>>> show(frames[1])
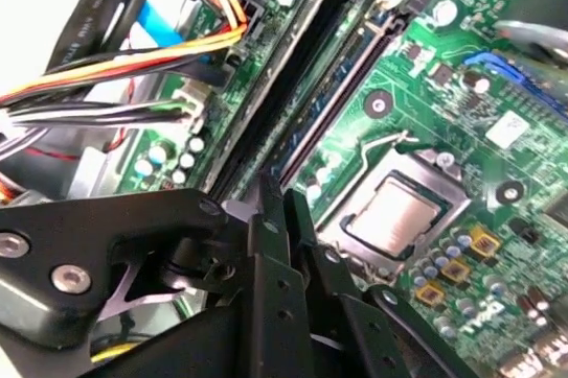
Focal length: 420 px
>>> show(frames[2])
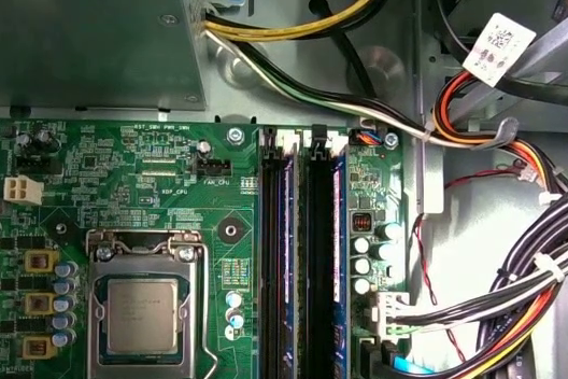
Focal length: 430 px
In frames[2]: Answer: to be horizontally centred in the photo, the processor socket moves right.
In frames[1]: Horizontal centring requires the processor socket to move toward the left.
